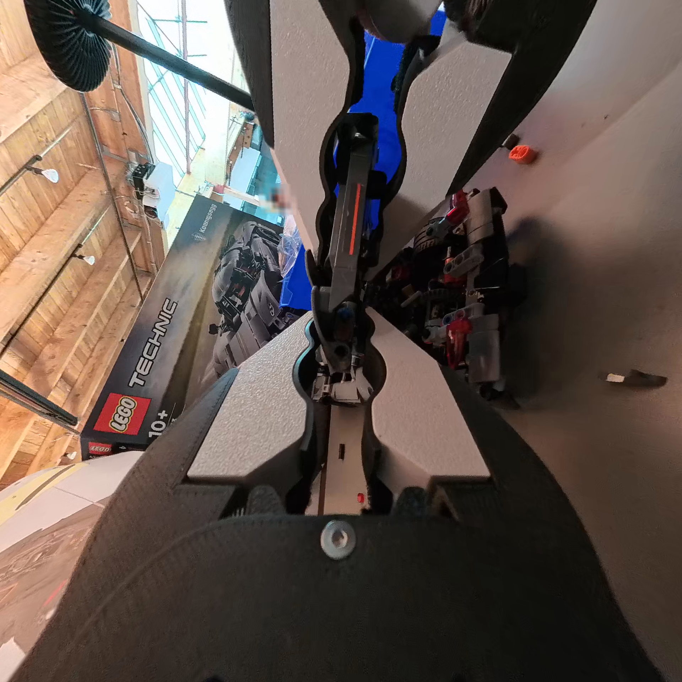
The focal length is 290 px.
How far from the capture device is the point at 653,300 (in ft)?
0.350

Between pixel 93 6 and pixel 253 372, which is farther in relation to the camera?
pixel 93 6

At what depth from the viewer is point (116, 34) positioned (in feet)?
3.070

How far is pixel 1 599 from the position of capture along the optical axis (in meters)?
0.158

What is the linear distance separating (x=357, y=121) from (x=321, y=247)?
5.2 centimetres

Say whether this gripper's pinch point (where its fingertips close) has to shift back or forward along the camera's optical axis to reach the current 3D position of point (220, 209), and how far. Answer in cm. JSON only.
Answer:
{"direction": "forward", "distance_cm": 31.9}

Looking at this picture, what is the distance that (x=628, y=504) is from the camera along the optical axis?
0.099 metres

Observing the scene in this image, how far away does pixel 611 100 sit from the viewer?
0.140 metres

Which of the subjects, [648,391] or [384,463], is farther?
[648,391]

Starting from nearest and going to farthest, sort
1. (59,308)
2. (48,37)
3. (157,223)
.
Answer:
(48,37) < (59,308) < (157,223)

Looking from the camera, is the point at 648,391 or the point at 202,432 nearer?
the point at 202,432

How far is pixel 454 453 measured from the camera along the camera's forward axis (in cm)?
6.8

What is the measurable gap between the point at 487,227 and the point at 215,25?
6174 millimetres

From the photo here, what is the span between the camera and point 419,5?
3.58 inches

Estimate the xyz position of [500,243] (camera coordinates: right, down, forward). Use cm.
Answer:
(8.1, -4.9, 14.5)

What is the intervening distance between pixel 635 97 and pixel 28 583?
1.310 ft

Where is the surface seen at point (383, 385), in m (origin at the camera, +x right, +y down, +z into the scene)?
(0.013, 0.014, 0.090)

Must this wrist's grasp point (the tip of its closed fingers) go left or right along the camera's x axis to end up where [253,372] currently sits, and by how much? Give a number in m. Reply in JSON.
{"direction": "left", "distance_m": 0.028}

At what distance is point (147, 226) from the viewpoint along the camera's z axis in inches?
190.59

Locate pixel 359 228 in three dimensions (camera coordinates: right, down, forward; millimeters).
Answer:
(7, -41, 105)

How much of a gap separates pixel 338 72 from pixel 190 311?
0.355 metres

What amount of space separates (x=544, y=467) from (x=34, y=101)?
3977 mm

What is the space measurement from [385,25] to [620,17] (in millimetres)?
148

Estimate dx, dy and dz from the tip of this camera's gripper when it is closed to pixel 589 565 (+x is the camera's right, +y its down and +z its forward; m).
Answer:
(0.043, 0.054, -0.102)

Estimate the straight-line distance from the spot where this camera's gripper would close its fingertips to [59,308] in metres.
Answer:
5.214

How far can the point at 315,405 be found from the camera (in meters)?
0.393

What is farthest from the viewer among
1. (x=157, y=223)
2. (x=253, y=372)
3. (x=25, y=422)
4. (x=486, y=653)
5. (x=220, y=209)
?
(x=157, y=223)
